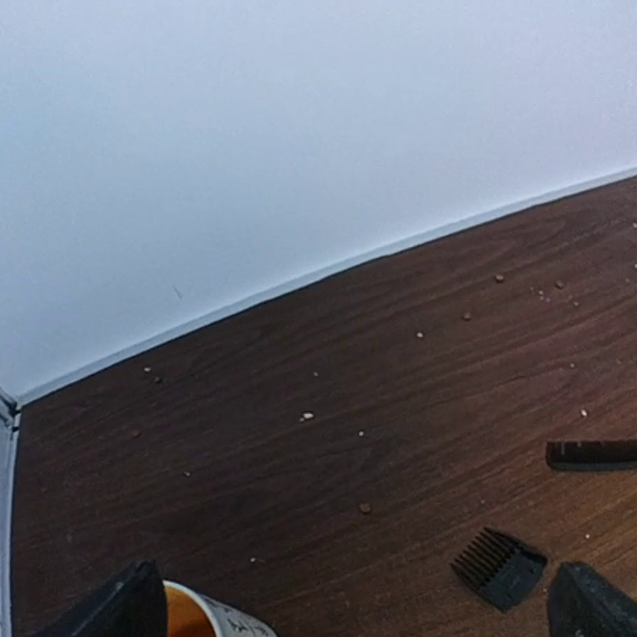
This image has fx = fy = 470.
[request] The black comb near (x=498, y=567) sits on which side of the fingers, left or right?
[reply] Easy: right.
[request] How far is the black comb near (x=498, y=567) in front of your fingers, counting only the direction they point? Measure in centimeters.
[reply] 15.6 centimeters along the approach axis.
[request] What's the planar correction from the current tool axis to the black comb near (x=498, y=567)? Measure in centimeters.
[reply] It's 10.3 centimeters to the right and 18.6 centimeters down in the gripper's frame.
